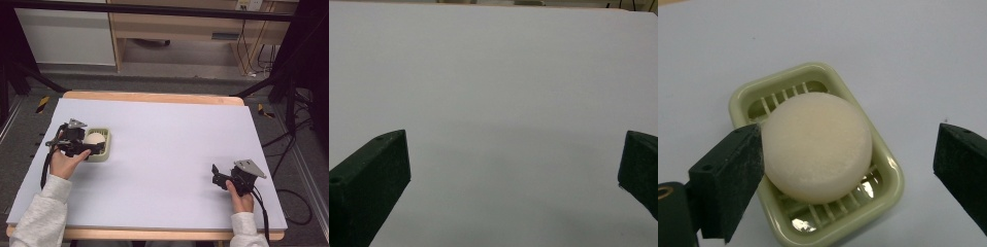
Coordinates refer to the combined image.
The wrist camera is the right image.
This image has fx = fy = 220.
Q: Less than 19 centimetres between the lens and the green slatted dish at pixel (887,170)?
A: Yes
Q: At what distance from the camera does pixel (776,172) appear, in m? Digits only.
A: 0.123
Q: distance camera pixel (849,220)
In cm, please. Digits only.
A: 12.3
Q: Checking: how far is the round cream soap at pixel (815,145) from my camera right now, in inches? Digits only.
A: 4.9
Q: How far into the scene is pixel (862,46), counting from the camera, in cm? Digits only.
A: 23.5
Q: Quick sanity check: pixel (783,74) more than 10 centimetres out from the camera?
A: Yes
